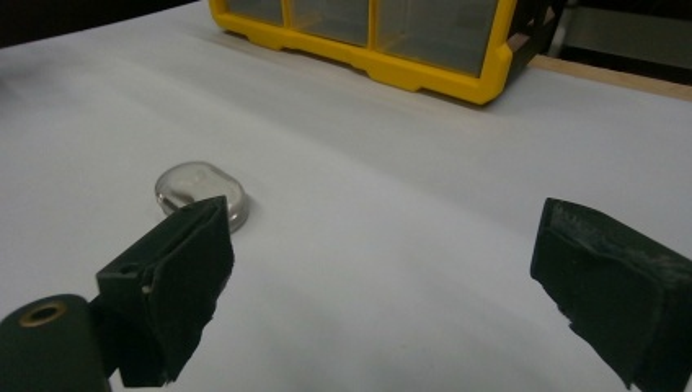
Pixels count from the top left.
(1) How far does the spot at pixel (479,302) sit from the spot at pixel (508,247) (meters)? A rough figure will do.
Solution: 0.04
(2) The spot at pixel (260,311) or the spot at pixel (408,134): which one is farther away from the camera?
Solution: spot at pixel (408,134)
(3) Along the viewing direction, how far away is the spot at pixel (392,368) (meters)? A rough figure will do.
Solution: 0.15
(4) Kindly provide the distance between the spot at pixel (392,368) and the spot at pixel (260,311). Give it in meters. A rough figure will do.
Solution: 0.07
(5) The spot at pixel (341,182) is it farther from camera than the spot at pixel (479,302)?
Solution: Yep
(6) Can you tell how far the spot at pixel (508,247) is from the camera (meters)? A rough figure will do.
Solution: 0.20
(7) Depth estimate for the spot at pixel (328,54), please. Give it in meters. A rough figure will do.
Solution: 0.39
